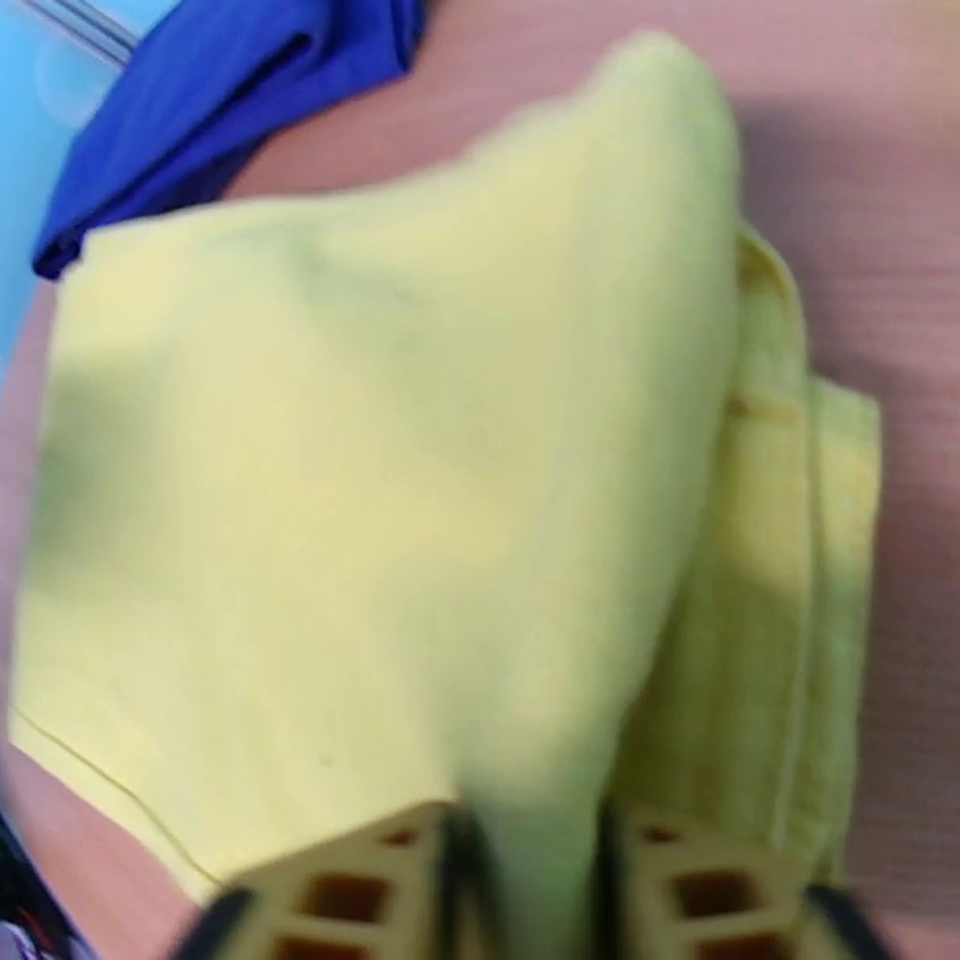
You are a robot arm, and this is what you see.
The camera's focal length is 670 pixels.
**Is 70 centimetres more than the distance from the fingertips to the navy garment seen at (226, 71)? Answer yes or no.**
Yes.

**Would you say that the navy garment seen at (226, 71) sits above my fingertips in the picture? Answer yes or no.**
Yes.

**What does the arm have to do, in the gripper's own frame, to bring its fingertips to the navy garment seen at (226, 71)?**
Left 14.6 centimetres; up 15.4 centimetres; forward 24.7 centimetres.

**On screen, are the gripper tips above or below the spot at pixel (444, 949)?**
Above.

